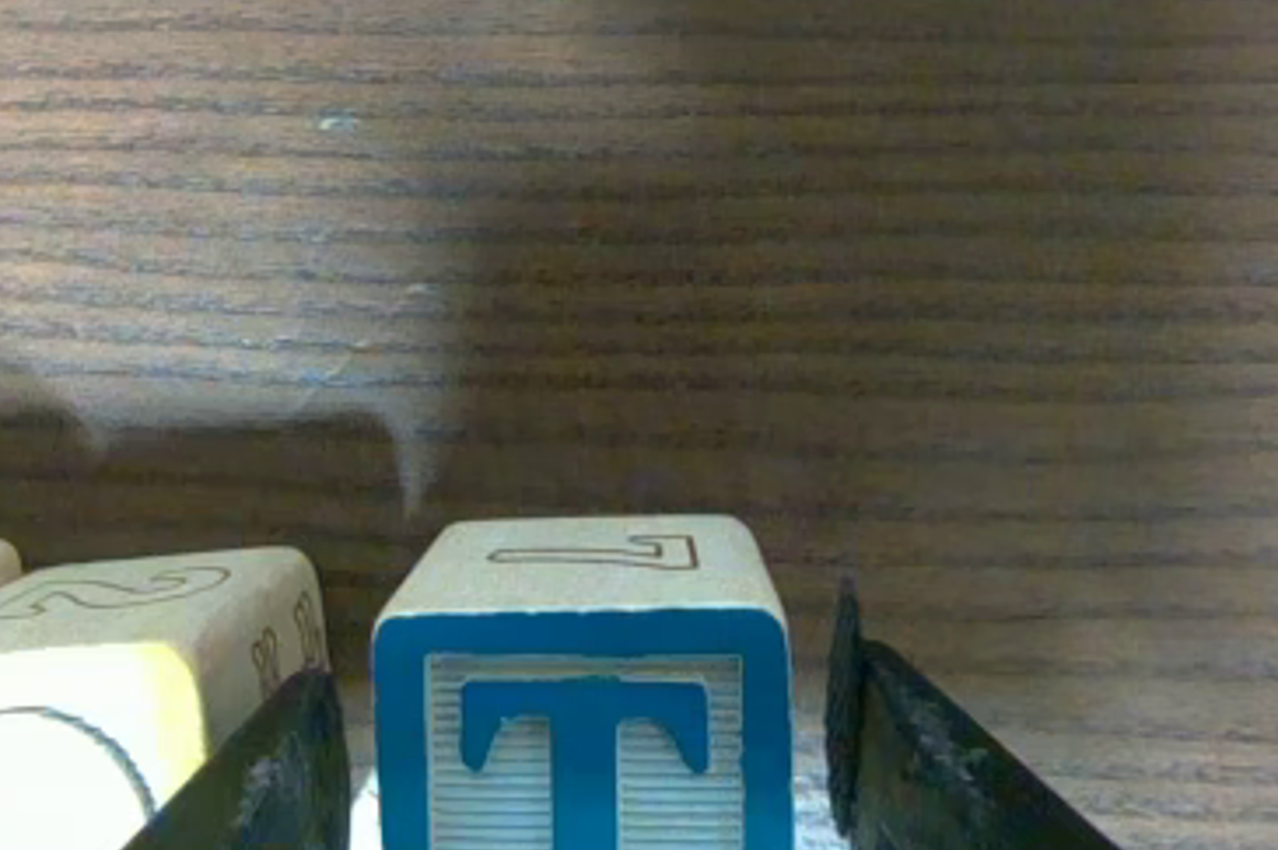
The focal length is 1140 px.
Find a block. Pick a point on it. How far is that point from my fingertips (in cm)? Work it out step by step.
Where the fingertips would meet: pixel (564, 765), depth ≈ 9.5 cm
Block: pixel (582, 634), depth ≈ 8.0 cm
Ahead = object depth - fingertip depth = 8.0 - 9.5 = -1.5 cm
Right of the fingertips ≈ 0.1 cm
Down from the fingertips ≈ -1.5 cm
Distance = sqrt(ahead^2 + right^2 + down^2) = sqrt((-1.5)^2 + 0.1^2 + (-1.5)^2) = 2.1 cm
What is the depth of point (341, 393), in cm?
11.2
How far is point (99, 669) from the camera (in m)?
0.083
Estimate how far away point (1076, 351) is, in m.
0.106
